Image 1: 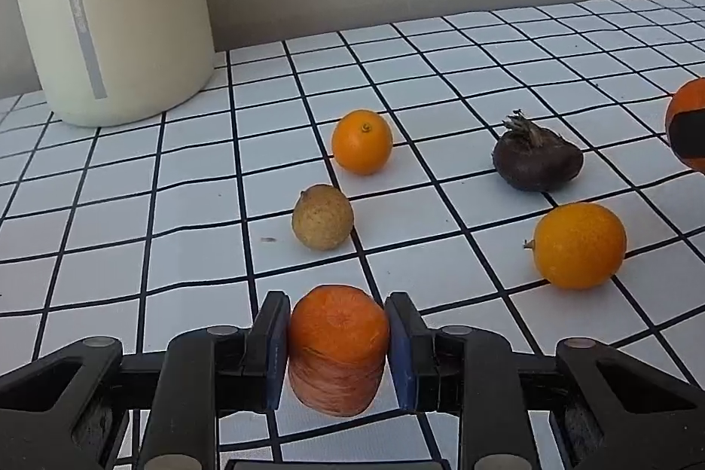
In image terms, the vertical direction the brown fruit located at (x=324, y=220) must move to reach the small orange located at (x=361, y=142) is up.
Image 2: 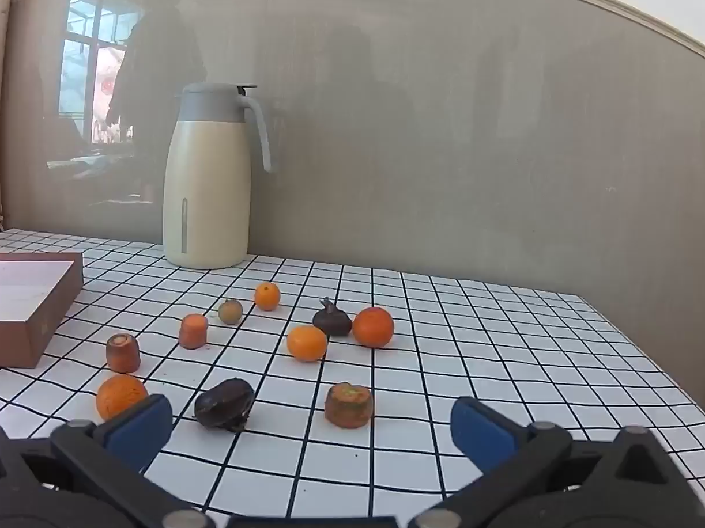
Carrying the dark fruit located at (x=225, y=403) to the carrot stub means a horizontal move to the right in the frame.
